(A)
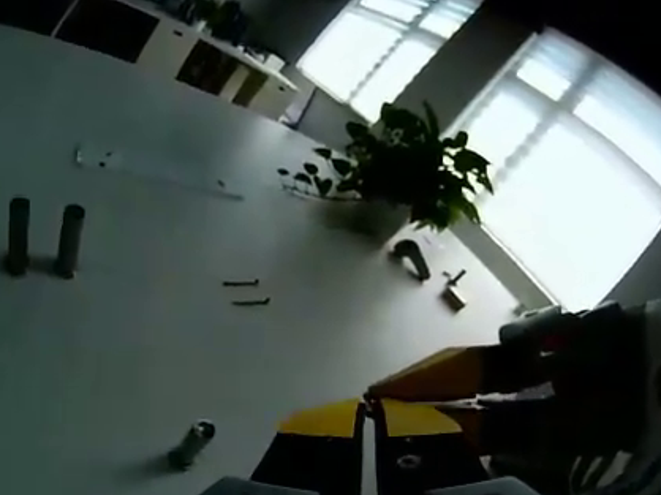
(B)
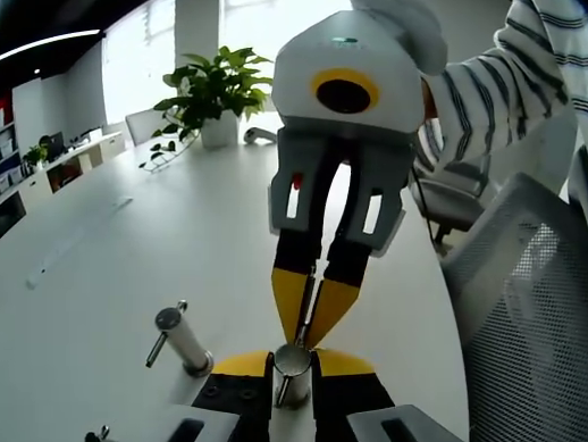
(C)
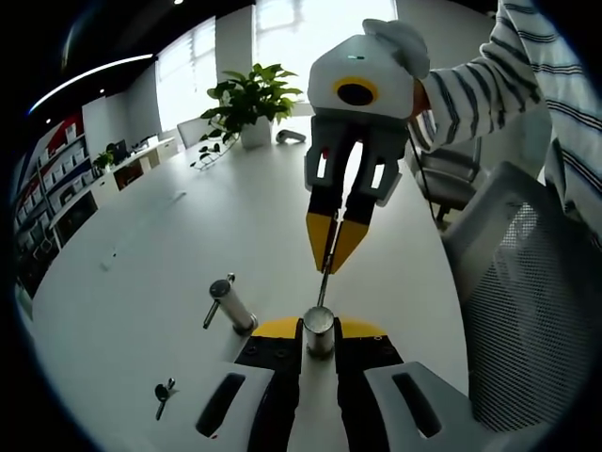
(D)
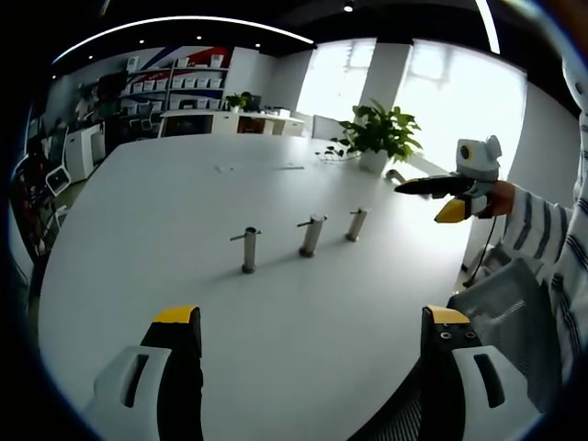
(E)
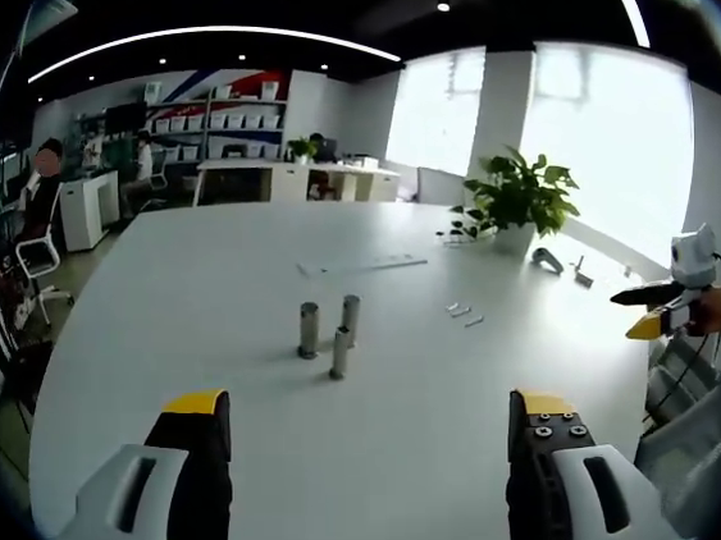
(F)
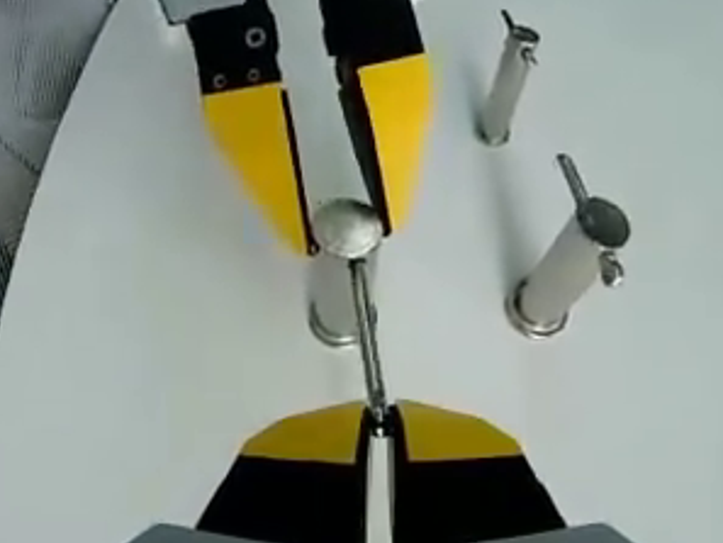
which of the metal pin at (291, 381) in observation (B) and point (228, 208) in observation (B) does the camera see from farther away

Seen from the camera, of the metal pin at (291, 381) in observation (B) and point (228, 208) in observation (B) the further one is point (228, 208) in observation (B).

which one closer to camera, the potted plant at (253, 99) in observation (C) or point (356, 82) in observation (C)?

Measured from the camera, the closer of the potted plant at (253, 99) in observation (C) and point (356, 82) in observation (C) is point (356, 82) in observation (C).

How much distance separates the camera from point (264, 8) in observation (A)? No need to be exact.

The depth of point (264, 8) in observation (A) is 4.2 meters.

